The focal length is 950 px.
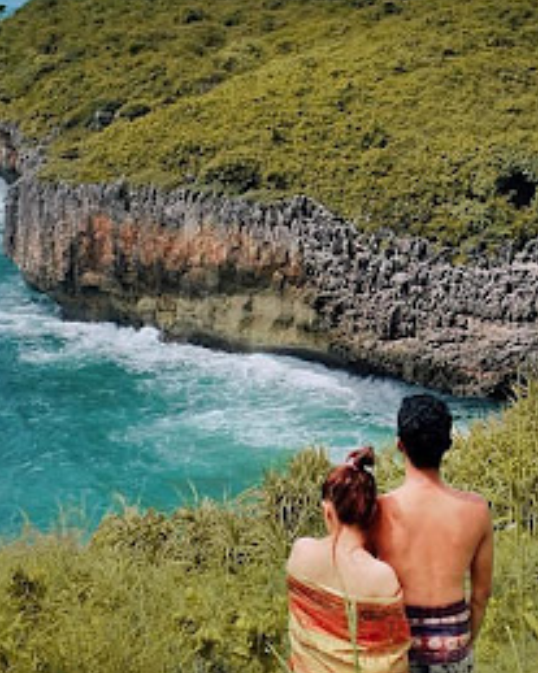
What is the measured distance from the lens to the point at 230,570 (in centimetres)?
857

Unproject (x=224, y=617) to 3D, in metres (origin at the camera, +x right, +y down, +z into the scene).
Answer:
(-0.26, 1.77, 6.35)

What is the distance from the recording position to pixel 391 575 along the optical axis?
3168mm

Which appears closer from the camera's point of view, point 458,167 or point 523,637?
point 523,637

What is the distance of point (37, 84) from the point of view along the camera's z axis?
137 ft

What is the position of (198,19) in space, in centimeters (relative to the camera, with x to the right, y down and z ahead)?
(-336, -1527, 4464)

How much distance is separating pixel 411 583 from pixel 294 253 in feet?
73.3

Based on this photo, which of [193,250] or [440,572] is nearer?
[440,572]

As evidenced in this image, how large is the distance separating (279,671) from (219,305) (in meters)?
21.9

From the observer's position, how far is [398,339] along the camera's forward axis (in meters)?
24.2

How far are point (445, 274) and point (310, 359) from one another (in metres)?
4.81

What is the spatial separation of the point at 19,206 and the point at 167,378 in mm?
11337

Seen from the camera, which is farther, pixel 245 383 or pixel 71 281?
pixel 71 281

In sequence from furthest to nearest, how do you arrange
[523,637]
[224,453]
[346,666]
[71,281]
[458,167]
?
1. [71,281]
2. [458,167]
3. [224,453]
4. [523,637]
5. [346,666]

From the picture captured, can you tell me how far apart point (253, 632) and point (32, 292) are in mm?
28641

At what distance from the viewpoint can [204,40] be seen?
41435mm

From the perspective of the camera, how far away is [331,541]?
3336 mm

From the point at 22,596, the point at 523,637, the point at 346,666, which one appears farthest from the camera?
the point at 22,596

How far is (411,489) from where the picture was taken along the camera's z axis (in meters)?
3.63

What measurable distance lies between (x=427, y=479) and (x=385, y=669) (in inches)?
29.6

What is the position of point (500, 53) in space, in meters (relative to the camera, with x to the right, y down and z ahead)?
(8.05, -9.89, 31.55)

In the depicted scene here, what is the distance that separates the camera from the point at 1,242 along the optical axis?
1542 inches

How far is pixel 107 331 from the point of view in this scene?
29291mm
